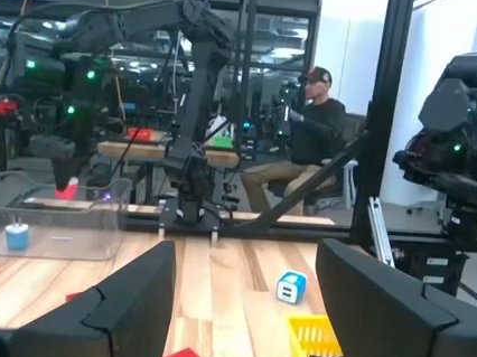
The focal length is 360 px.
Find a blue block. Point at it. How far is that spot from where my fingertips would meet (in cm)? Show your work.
Where the fingertips would meet: at (252, 256), depth ≈ 11.0 cm
Blue block: at (295, 280), depth ≈ 52.0 cm
Forward = object depth - fingertip depth = 52.0 - 11.0 = 41.0 cm
Right of the fingertips ≈ 10.0 cm
Down from the fingertips ≈ 10.6 cm
Total distance = √(forward² + right² + down²) = √(41.0² + 10.0² + 10.6²) = 43.5 cm
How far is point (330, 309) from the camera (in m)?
0.096
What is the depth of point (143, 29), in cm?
59.5
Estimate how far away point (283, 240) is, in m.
0.772
